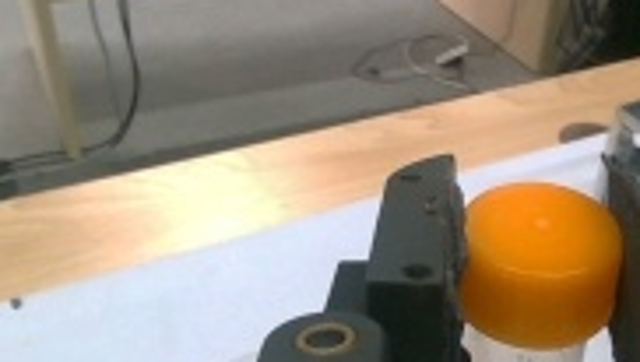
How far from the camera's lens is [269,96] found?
1871mm

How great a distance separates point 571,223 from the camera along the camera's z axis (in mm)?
101

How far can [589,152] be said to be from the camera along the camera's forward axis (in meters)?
0.438

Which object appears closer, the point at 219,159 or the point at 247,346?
the point at 247,346

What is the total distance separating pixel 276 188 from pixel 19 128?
1494 mm

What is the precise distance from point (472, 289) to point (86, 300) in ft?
0.902

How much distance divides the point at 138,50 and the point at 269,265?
1.797 metres

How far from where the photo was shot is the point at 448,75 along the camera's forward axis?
77.21 inches

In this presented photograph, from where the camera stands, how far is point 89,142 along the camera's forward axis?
5.613 ft

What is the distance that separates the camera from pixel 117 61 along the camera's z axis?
2.017 m

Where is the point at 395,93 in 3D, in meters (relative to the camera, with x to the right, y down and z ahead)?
(0.193, -0.216, 1.893)

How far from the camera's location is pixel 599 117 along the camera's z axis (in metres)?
0.514

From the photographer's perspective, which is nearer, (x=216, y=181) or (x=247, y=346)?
(x=247, y=346)

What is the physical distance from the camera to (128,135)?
5.686ft

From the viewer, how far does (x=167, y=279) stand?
35.5cm

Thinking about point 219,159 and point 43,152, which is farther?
point 43,152

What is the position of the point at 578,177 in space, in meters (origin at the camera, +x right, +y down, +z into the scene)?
(0.147, -0.002, 0.417)

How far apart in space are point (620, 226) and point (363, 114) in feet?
5.622

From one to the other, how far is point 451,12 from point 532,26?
45.9 centimetres

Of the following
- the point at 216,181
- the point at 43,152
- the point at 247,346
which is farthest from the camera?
the point at 43,152

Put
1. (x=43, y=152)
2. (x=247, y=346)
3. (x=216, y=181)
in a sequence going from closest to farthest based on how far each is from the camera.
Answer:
(x=247, y=346) → (x=216, y=181) → (x=43, y=152)

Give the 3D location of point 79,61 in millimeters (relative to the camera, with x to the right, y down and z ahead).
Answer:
(-566, -286, 1982)
